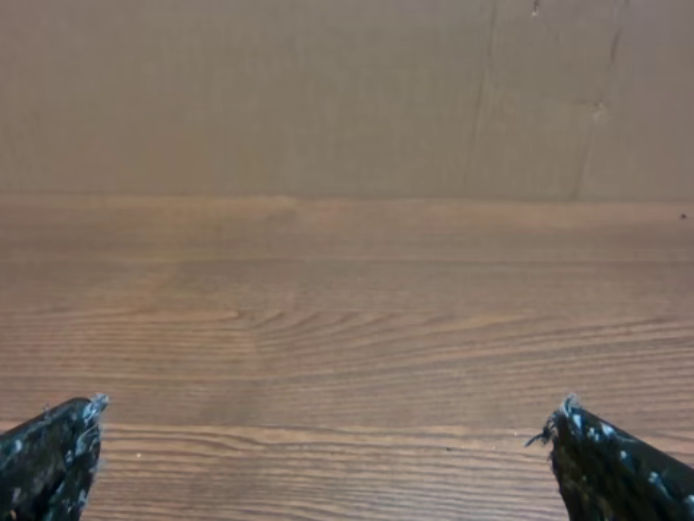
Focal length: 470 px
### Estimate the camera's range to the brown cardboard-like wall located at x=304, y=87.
56.1 cm

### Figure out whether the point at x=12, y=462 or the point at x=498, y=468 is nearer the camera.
The point at x=12, y=462

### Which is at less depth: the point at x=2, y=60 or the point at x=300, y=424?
The point at x=300, y=424

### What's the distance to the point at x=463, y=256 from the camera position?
49.2 cm

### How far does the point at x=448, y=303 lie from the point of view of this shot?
42.1 cm

